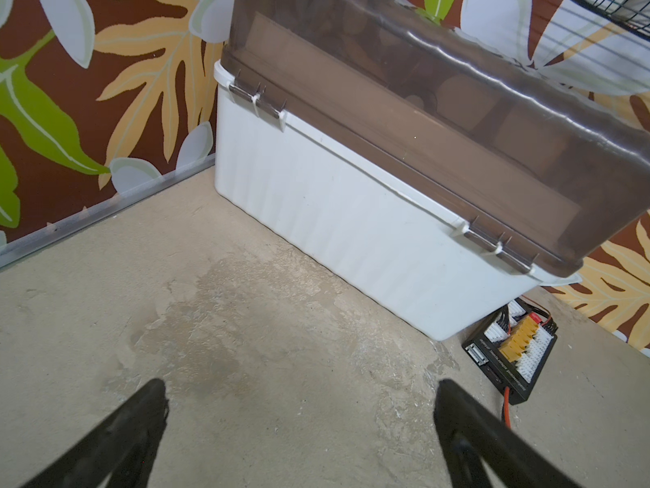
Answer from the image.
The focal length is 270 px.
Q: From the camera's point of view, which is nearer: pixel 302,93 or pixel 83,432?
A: Pixel 83,432.
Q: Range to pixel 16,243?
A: I'd say 23.8 centimetres.
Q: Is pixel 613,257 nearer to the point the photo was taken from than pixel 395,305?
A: no
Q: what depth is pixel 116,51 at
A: Its depth is about 23.0 centimetres.
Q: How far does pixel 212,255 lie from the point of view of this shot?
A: 26.9 centimetres from the camera.
